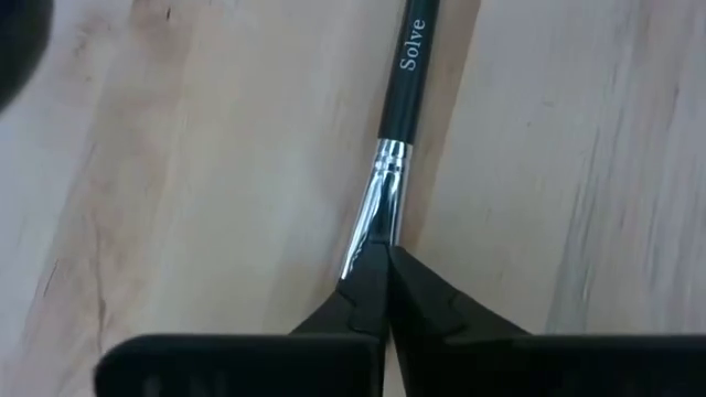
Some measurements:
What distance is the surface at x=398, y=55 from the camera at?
The surface at x=398, y=55 sits 11.7 cm from the camera.
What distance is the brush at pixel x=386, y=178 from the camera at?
The brush at pixel x=386, y=178 sits 11.3 cm from the camera.
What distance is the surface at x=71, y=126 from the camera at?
The surface at x=71, y=126 sits 13.7 cm from the camera.
